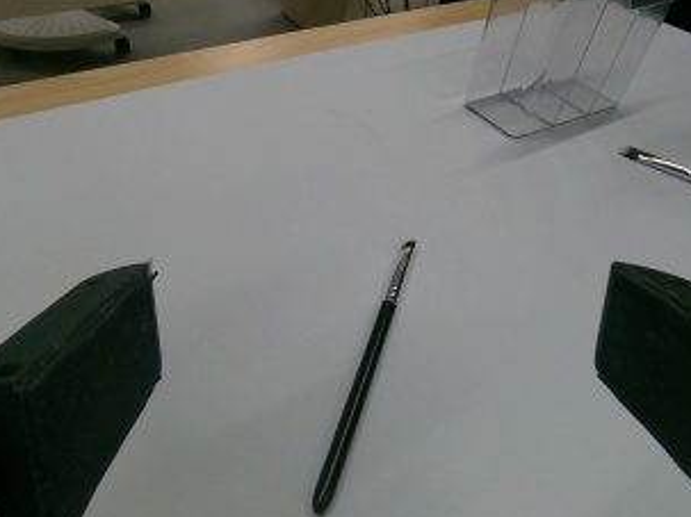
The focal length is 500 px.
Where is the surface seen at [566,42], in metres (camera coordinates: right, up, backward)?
(0.144, 0.141, -0.325)

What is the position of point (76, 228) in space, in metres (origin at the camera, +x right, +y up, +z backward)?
(-0.151, 0.017, -0.270)

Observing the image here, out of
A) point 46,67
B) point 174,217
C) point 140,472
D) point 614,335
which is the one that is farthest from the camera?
point 46,67

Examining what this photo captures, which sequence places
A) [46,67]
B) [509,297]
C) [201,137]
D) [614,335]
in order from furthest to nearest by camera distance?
[46,67], [201,137], [509,297], [614,335]

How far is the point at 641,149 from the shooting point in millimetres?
376

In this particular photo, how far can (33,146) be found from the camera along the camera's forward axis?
1.048 ft

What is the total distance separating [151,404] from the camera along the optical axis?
0.203 m

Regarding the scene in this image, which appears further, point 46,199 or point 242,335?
point 46,199

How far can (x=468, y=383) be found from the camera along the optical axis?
22.3 cm

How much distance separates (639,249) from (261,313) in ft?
0.731

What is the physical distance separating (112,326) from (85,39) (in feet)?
6.135

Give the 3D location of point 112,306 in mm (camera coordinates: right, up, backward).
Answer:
(-37, -8, -77)

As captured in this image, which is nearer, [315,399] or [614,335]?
[614,335]

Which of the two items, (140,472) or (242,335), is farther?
(242,335)

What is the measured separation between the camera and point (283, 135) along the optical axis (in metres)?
0.352

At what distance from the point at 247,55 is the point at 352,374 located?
37.3cm

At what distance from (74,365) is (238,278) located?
7.50 inches

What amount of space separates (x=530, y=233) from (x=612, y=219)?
59 mm

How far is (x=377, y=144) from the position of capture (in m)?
0.353

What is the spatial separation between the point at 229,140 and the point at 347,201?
10.3 cm

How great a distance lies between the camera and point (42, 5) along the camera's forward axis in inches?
46.03

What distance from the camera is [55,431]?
0.201ft

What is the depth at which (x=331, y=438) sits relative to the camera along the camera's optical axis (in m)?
0.200
